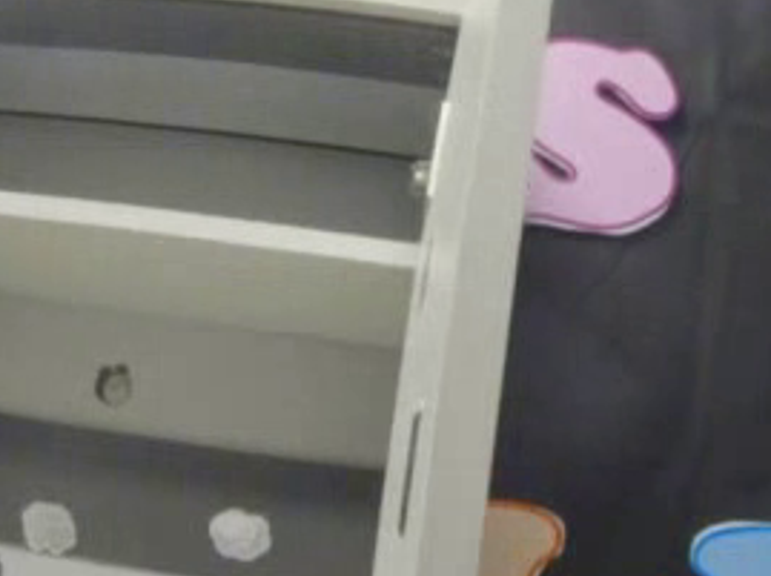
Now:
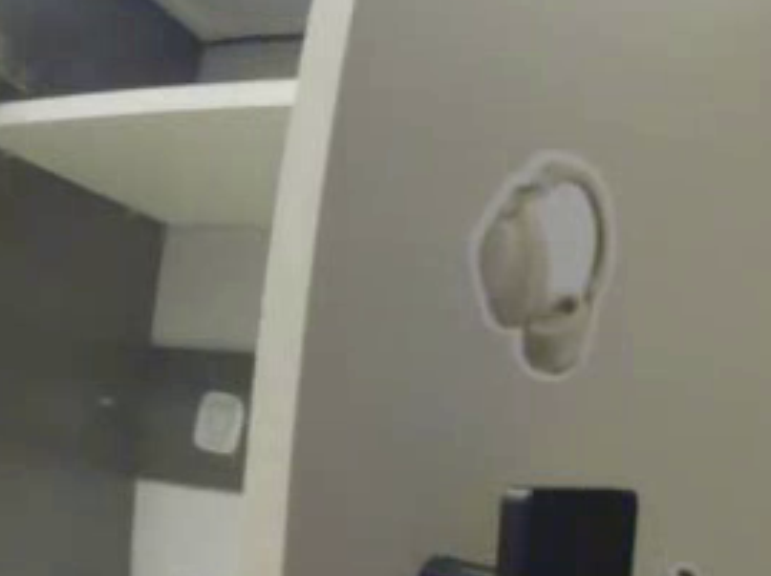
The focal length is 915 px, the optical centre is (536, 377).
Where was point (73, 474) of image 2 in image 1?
out of view
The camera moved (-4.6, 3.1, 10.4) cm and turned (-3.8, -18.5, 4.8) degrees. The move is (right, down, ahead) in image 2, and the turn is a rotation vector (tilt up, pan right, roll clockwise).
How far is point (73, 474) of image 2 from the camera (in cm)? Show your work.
Match in image 1: out of view, so can't triangulate
Estimated depth ≈ 61.0 cm
